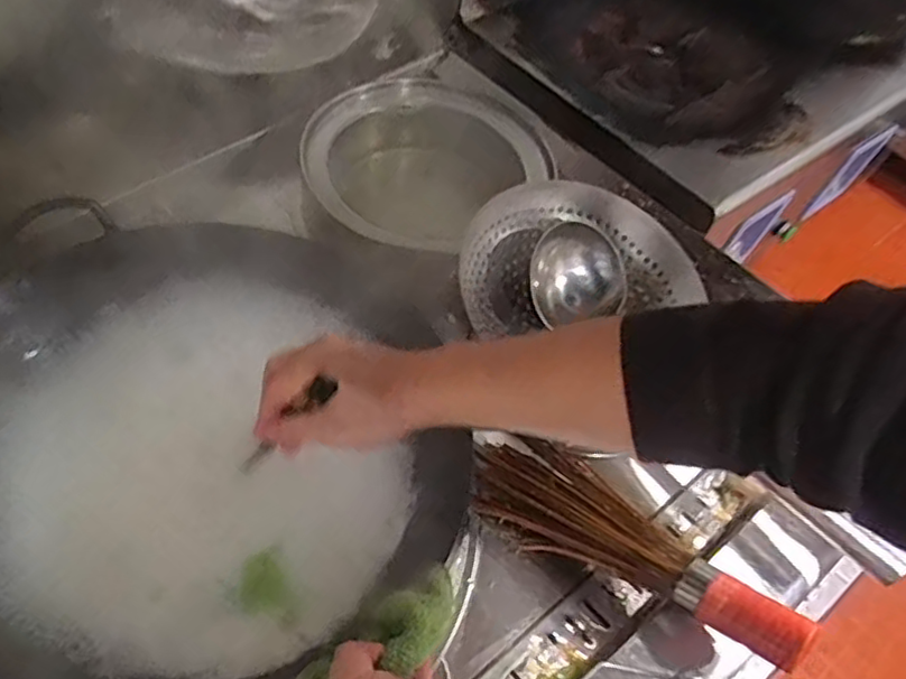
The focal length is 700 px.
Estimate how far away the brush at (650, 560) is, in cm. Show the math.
Opposite edges: (475, 458), (810, 646)
Real span across the view ~ 34.1 cm
Apparent span = sqrt((810 - 475)**2 + (646 - 458)**2) = 384 px
Depth = focal length * real span / apparent span = 700 * 34.1 / 384 = 62.2 cm
